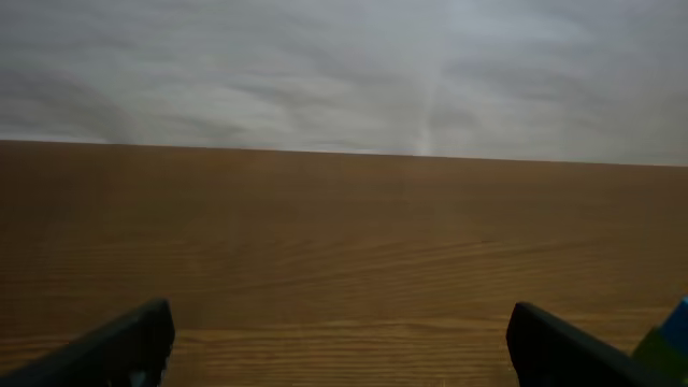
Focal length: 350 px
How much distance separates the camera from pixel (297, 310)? 32.1 cm
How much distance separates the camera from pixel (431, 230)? 45.3 cm
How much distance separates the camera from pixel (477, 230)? 46.4 cm
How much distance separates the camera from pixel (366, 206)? 49.0 cm
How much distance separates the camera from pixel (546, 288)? 37.5 cm
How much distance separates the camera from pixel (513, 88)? 63.2 cm
